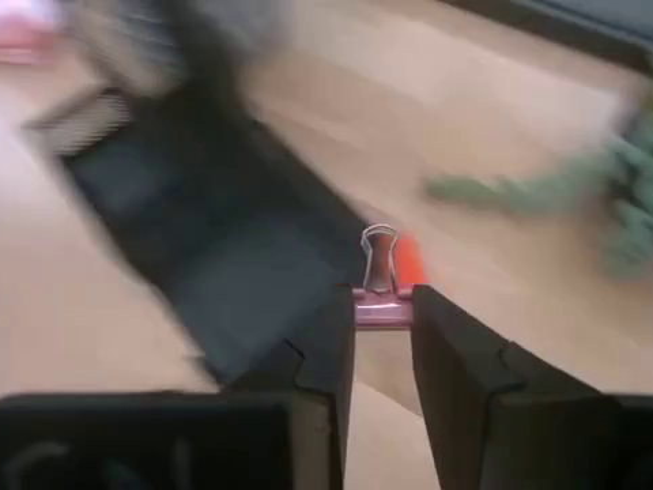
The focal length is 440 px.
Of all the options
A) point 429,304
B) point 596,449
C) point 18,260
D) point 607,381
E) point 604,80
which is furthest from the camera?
point 604,80

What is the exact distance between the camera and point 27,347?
10.15 inches

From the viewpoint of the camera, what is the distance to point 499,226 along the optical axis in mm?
266

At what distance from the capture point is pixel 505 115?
30.9 cm

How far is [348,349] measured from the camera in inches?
3.19

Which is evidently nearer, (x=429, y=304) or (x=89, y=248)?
(x=429, y=304)

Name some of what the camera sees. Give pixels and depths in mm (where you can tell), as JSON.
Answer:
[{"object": "small pink binder clip", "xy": [380, 312], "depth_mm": 95}, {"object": "orange-red eraser", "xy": [407, 263]}]

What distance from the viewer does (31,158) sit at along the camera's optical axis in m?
0.317

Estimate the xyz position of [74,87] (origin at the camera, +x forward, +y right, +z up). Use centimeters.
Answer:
(34.6, -19.7, 12.3)

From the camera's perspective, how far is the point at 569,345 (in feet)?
0.750

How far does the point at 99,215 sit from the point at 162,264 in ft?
0.209

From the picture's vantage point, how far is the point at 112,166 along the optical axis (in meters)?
0.307

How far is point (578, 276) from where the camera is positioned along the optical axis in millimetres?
245

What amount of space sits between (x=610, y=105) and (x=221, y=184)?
10.77 inches

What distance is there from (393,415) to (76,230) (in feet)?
0.750

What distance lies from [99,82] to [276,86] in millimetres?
140

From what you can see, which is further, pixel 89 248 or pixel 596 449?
pixel 89 248

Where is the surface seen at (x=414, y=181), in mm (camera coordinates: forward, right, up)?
(290, 58, 42)
